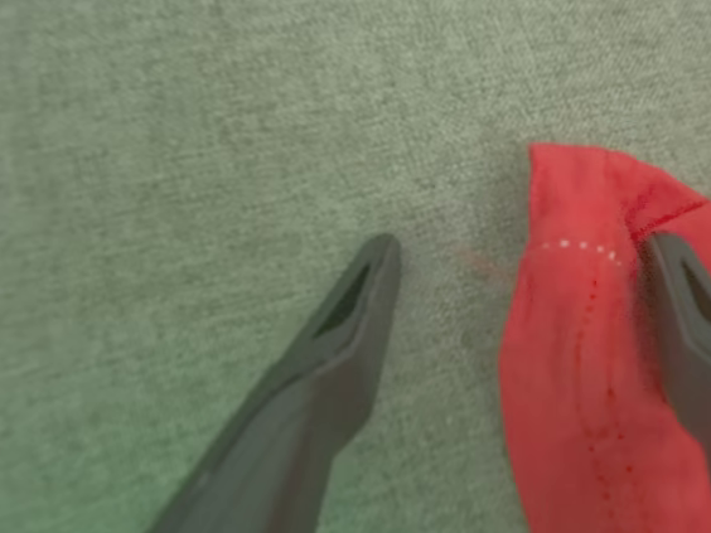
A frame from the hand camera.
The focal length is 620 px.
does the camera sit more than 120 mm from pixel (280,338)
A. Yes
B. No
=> B. No
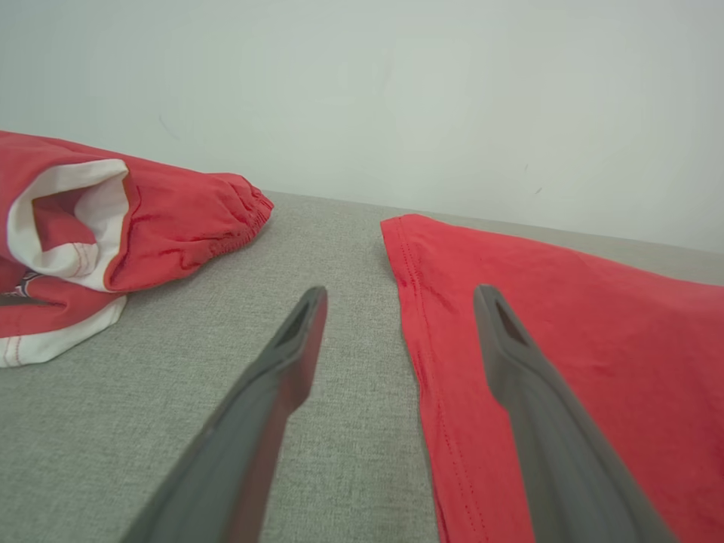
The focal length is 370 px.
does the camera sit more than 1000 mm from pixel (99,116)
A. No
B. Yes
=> A. No
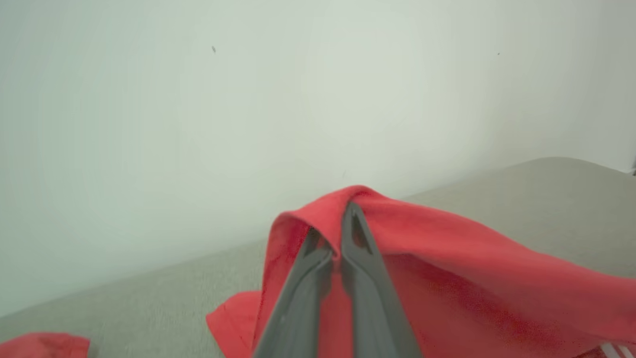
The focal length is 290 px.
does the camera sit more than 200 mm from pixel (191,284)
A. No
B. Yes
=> B. Yes
